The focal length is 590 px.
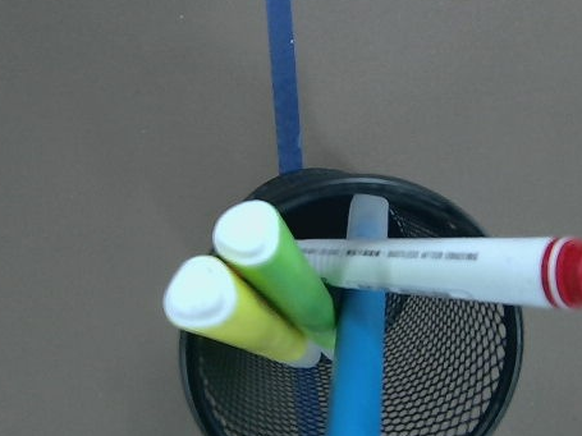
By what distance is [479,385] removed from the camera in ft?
0.554

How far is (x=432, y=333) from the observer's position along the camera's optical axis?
0.212 m

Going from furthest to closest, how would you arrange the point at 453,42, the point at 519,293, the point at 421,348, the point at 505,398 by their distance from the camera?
the point at 453,42, the point at 421,348, the point at 505,398, the point at 519,293

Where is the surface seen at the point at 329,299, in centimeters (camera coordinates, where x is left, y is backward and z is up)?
(-1.2, -17.9, -2.5)

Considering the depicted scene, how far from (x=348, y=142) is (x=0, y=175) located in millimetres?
139

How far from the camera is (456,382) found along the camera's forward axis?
181 mm

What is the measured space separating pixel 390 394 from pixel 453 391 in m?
0.031

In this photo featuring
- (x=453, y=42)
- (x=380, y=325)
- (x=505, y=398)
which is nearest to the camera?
(x=505, y=398)

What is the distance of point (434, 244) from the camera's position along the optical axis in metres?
0.150

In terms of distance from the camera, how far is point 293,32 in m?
0.235

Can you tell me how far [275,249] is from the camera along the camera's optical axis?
0.424ft

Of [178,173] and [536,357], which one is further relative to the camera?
[536,357]

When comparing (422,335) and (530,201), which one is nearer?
(422,335)

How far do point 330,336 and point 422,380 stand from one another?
3.7 centimetres

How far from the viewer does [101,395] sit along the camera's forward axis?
9.89 inches

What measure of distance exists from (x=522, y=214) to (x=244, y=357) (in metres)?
0.133

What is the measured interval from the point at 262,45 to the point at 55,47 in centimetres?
8.0

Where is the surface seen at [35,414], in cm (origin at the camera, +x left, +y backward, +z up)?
(10.6, -25.1, -8.2)

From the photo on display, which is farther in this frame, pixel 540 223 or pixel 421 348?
pixel 540 223

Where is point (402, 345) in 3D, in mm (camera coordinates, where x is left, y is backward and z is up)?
(-44, -231, -50)

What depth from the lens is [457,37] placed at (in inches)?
9.39

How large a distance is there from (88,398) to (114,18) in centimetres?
15.5

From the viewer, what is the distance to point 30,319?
0.245m
